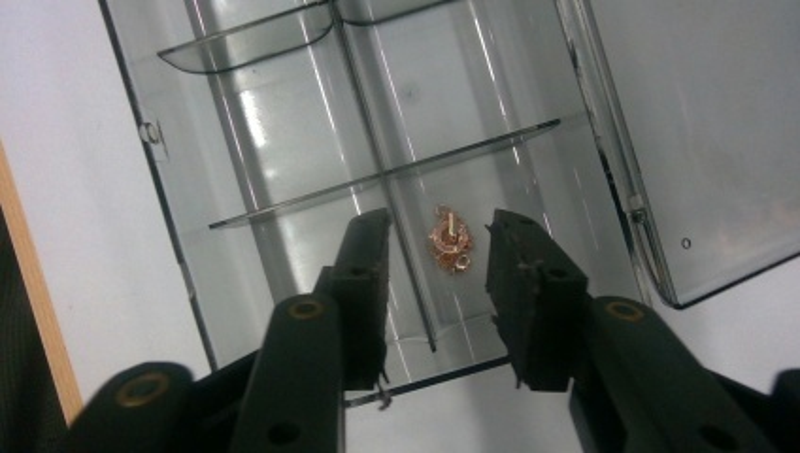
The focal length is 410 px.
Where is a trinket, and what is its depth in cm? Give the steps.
Position in the image: (450, 240)
Edge pixels: (450, 208), (450, 270)
Apparent size = 270 - 208 = 62 px
Actual size: about 2.3 cm
Distance from the camera = focal length * actual size / apparent size = 410 * 2.3 / 62 = 15.2 cm
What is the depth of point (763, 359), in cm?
15.6
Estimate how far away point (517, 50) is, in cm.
15.2
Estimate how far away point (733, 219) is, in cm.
15.4
